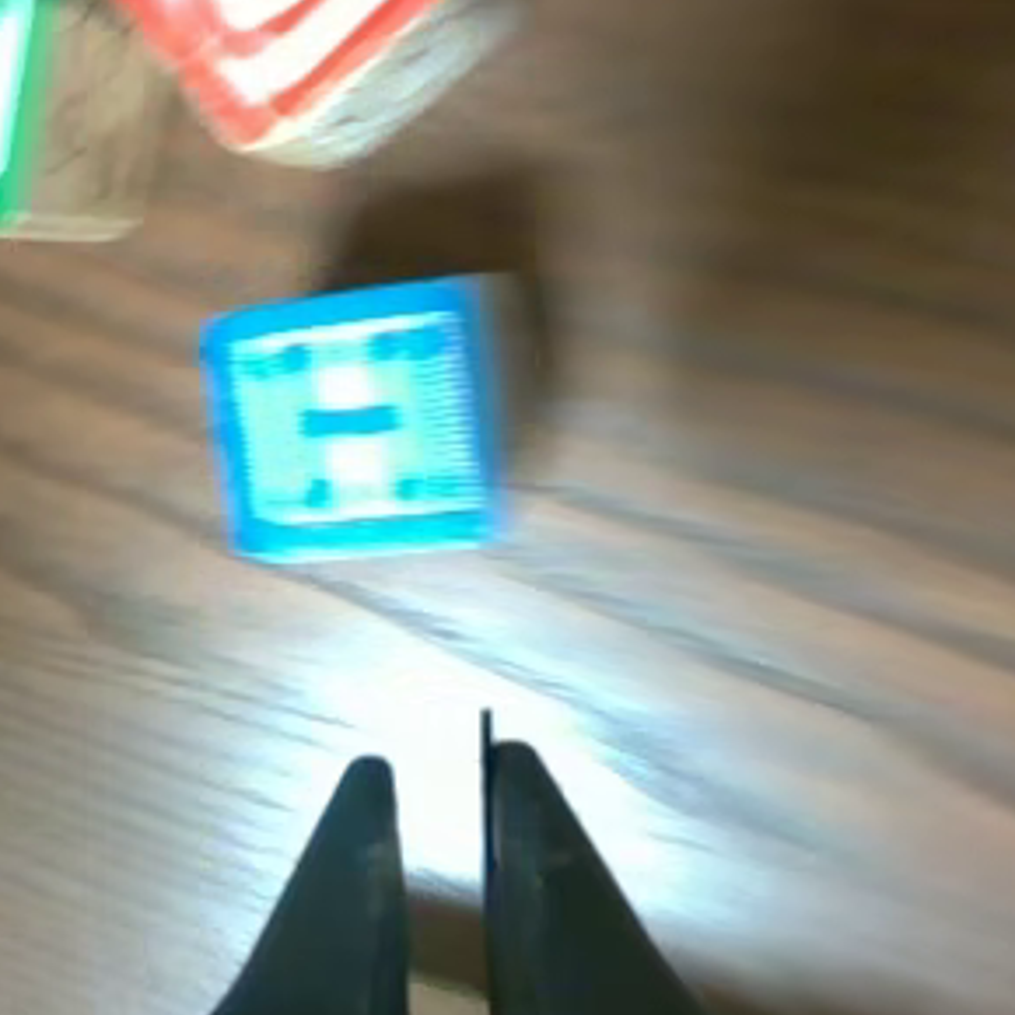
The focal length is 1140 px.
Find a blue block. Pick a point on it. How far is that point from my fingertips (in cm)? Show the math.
Where the fingertips would meet: pixel (409, 849), depth ≈ 9.5 cm
Blue block: pixel (348, 372), depth ≈ 12.7 cm
Ahead = object depth − fingertip depth = 12.7 − 9.5 = 3.2 cm
Right of the fingertips ≈ -0.7 cm
Down from the fingertips ≈ -4.2 cm
Straight-line distance = √(ahead² + right² + down²) = √(3.2² + (-0.7)² + (-4.2)²) = 5.3 cm
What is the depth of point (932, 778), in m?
0.146
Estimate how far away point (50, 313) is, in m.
0.170
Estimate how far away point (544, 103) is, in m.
0.147
